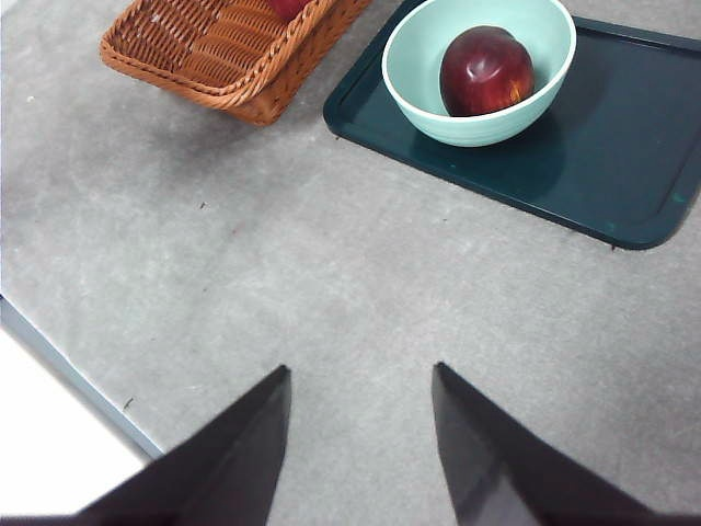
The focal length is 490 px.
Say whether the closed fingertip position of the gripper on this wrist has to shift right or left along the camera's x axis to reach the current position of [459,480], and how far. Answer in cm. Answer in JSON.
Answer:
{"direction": "right", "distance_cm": 1.9}

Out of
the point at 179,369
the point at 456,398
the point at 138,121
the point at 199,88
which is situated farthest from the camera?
the point at 138,121

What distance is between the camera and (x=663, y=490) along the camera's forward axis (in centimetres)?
23.9

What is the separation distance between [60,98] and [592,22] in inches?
20.32

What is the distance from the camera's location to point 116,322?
0.37 metres

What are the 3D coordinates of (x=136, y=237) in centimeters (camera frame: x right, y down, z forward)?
(-18.3, -2.0, 40.8)

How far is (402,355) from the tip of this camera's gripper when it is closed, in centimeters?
18.4

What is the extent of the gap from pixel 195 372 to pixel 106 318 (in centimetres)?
9.7

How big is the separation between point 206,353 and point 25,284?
0.20m

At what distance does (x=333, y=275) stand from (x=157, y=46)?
0.984 ft

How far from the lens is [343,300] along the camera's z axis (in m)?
0.33

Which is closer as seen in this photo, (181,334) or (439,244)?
(439,244)

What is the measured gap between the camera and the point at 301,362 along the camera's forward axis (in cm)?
31.9

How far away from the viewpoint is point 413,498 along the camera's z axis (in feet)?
0.88

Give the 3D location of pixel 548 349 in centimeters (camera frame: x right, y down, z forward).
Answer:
(10.7, 5.0, 28.2)

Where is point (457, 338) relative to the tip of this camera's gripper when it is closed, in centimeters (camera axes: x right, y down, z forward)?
(5.8, 1.7, 17.5)

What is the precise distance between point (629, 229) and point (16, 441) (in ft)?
1.43

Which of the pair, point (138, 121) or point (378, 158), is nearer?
point (378, 158)

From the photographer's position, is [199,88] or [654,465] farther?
[199,88]

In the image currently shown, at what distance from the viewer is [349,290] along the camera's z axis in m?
0.33

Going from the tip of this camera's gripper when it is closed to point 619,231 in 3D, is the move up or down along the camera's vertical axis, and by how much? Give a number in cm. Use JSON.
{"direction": "up", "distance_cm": 4.7}

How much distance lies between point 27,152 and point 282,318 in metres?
0.36

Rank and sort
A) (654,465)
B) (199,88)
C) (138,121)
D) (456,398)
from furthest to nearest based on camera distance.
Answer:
(138,121) > (199,88) > (654,465) > (456,398)

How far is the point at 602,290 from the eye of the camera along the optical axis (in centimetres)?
28.8

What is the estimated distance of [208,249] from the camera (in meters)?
0.38

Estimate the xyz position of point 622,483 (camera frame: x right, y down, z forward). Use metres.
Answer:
(0.130, 0.110, 0.245)

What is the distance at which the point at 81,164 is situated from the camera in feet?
1.54
